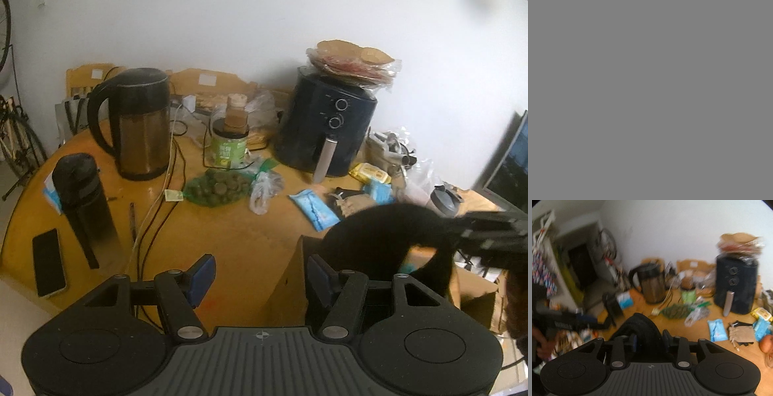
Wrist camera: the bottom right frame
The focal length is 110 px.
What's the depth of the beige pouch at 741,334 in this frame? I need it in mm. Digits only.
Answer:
343
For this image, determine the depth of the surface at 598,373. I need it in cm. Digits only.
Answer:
4.7
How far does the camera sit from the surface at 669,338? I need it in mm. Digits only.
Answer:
115
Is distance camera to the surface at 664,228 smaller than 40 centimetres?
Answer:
no
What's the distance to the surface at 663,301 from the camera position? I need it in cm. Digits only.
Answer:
72.9
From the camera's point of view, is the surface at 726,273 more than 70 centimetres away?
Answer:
no
